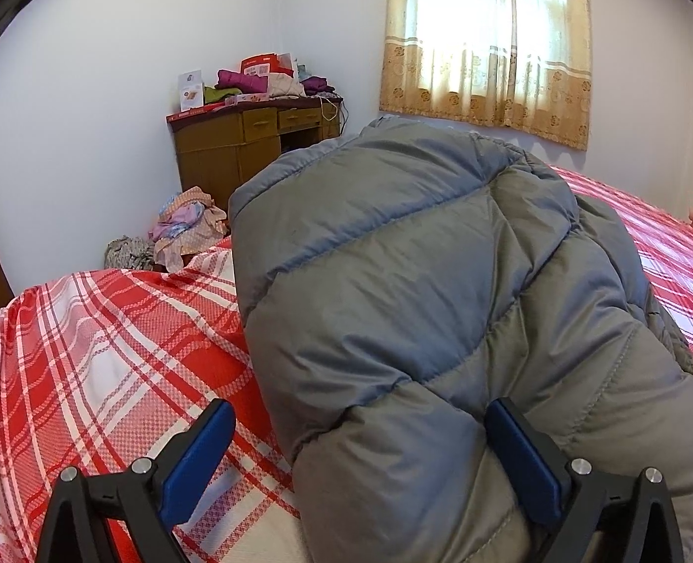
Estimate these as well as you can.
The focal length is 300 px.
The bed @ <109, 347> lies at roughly 15.5 centimetres from the camera.
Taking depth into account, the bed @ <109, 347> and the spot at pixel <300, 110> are 181.0 centimetres apart.
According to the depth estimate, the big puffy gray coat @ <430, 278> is 11.2 centimetres from the camera.
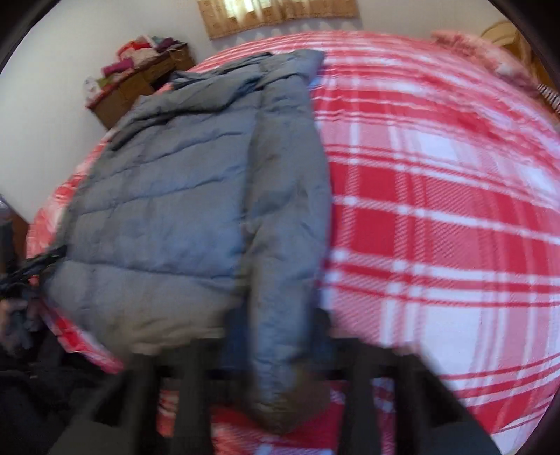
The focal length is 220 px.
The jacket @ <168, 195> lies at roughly 16.6 centimetres from the camera.
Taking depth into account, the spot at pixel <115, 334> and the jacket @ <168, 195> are 12.2 centimetres apart.
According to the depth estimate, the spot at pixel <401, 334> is 8.6 centimetres from the camera.
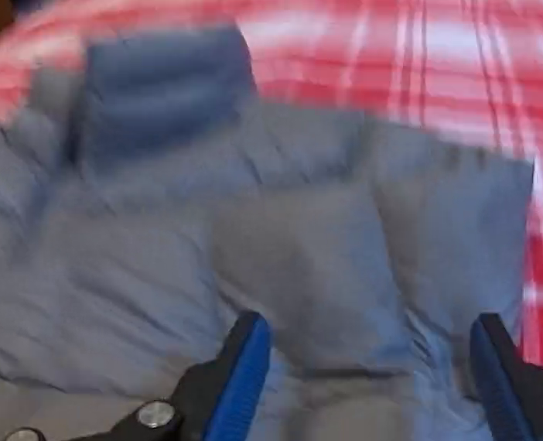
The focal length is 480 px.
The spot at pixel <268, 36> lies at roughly 40.5 centimetres from the camera.
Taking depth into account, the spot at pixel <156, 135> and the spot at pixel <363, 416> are 19.0 centimetres apart.
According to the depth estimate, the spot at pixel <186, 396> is 8.4 centimetres from the camera.
